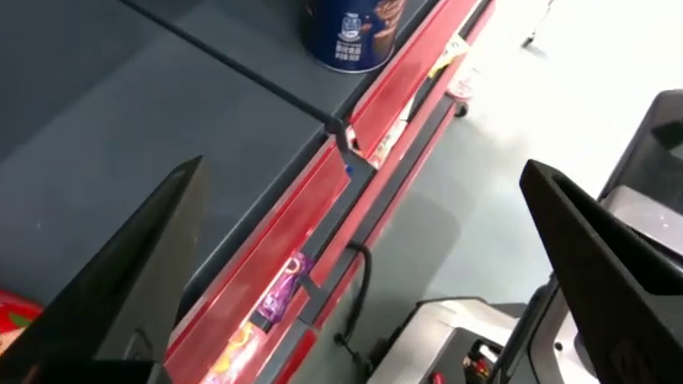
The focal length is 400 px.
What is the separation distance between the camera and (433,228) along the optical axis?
1.28 m

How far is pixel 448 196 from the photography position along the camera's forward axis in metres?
1.34

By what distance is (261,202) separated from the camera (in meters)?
0.24

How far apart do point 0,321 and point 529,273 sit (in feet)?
4.45

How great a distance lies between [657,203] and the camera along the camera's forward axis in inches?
17.76

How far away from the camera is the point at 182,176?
0.11m

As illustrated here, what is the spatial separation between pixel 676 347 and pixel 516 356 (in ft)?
1.22

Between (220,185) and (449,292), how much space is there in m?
1.09

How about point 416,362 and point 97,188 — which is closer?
point 97,188

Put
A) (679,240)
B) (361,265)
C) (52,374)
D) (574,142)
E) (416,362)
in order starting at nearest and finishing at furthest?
(52,374), (679,240), (416,362), (361,265), (574,142)

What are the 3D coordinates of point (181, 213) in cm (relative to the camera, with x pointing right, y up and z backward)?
(-4.1, -0.6, -10.3)

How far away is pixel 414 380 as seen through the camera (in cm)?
89.1

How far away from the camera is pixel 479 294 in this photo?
4.025 ft

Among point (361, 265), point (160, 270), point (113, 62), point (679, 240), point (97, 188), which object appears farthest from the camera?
point (361, 265)

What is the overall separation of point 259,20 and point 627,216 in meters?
0.43

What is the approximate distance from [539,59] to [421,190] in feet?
2.97

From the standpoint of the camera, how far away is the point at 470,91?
149.7cm

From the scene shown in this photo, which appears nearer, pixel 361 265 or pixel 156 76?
pixel 156 76

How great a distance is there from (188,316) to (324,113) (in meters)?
0.15

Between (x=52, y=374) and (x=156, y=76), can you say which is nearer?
(x=52, y=374)

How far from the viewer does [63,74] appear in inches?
10.36

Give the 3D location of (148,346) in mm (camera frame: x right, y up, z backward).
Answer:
(-40, -32, -84)

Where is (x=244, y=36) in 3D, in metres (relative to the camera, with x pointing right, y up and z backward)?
(-0.071, 0.114, -0.295)
